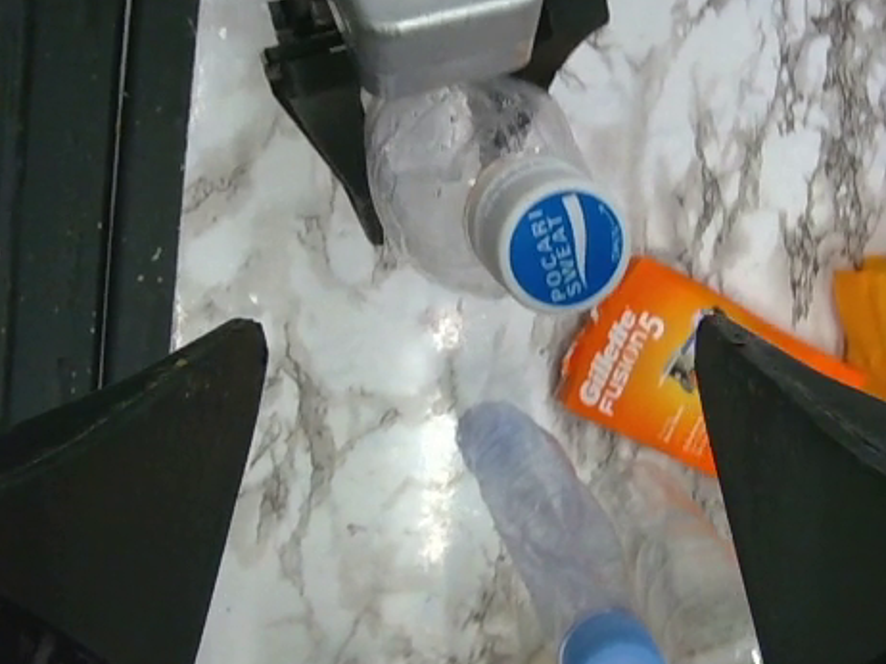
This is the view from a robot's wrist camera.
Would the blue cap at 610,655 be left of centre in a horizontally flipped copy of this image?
yes
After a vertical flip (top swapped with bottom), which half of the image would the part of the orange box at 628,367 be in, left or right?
right
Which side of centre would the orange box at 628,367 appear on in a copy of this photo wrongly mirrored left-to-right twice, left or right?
right
